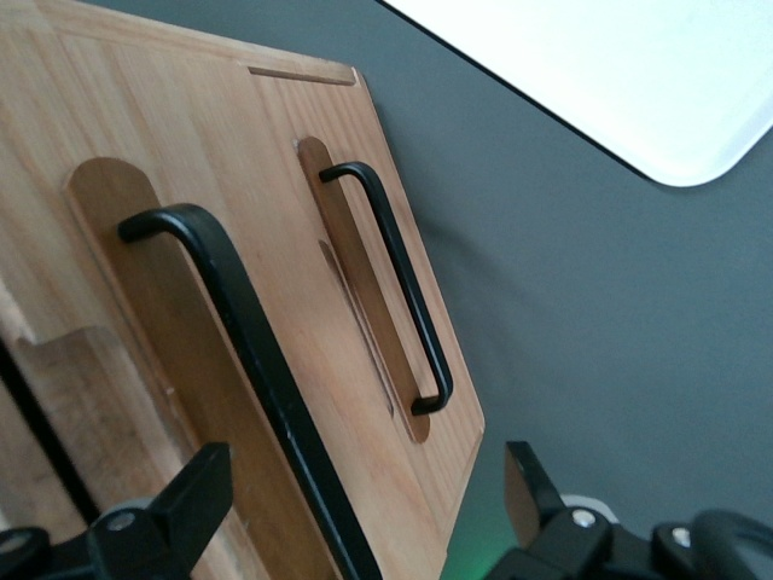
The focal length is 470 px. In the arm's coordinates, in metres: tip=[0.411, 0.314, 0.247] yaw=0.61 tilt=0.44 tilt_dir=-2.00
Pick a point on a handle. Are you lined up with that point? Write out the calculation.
Handle: at (425, 405)
Where the gripper would land: (500, 251)
Offset right in the picture ≈ -0.022 m
Offset up in the picture ≈ -0.071 m
Picture right, in the arm's axes = (cos(yaw), sin(yaw)) = (cos(0.61), sin(0.61)) = (0.820, 0.573)
Picture up, in the arm's axes = (-sin(yaw), cos(yaw)) = (-0.573, 0.820)
Move = offset right * picture right + offset up * picture up = -0.022 * (0.820, 0.573) + (-0.071) * (-0.573, 0.820) = (0.023, -0.071) m
Goal = tip + move = (0.411, 0.314) + (0.023, -0.071) = (0.434, 0.243) m
Length of the move = sqrt(0.023^2 + (-0.071)^2) = 0.075 m
Lined up (within 0.02 m)? 0.075 >= 0.02, so no
